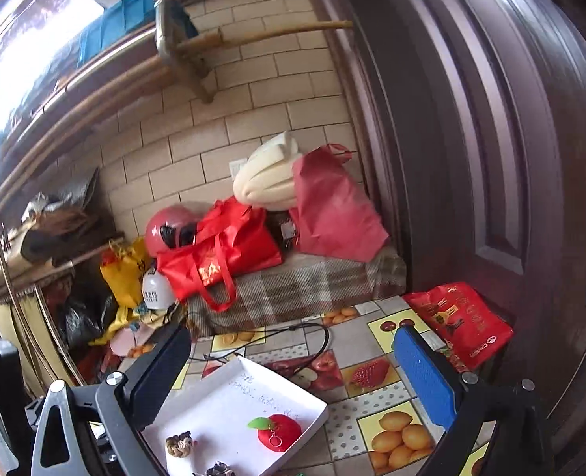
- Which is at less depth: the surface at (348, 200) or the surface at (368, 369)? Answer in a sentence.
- The closer one is the surface at (368, 369).
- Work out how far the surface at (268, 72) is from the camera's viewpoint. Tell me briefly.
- Looks like 900 mm.
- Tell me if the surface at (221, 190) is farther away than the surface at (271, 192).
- Yes.
